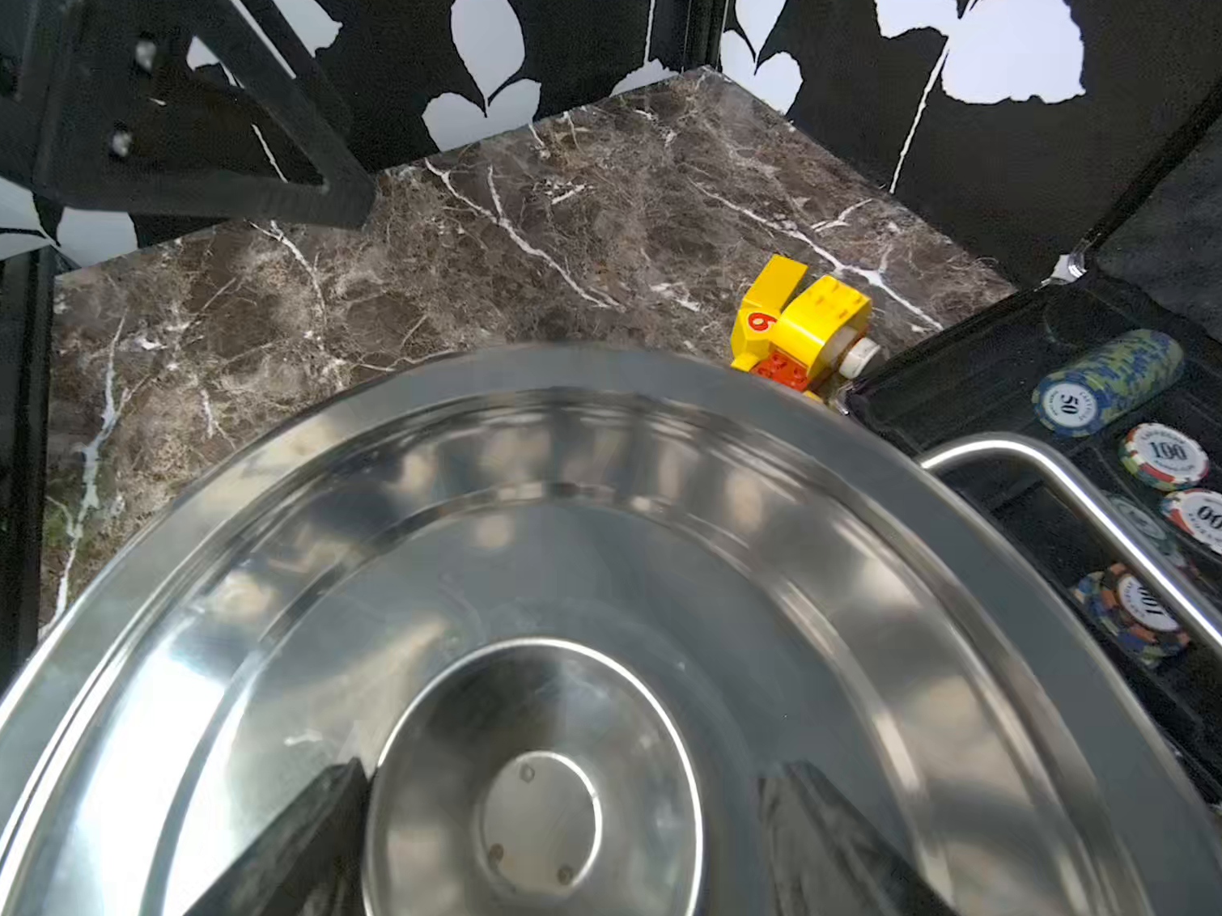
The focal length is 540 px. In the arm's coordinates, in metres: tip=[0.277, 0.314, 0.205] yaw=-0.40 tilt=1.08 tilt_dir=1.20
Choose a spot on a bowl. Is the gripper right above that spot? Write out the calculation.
Bowl: pixel (499, 874)
Spot straight below the gripper: (567, 796)
Gap right in the image: about -0.012 m
Gap up in the image: about -0.012 m
Image right, in the arm's axes = (cos(yaw), sin(yaw)) = (cos(-0.40), sin(-0.40)) = (0.921, -0.389)
Image up, in the arm's axes = (-sin(yaw), cos(yaw)) = (0.389, 0.921)
Move = gap right * image right + gap up * image up = -0.012 * (0.921, -0.389) + (-0.012) * (0.389, 0.921) = (-0.016, -0.006) m
Goal = tip + move = (0.277, 0.314) + (-0.016, -0.006) = (0.261, 0.308) m
Length of the move = sqrt((-0.016)^2 + (-0.006)^2) = 0.017 m
Lined up (within 0.02 m)? 0.017 < 0.02, so yes
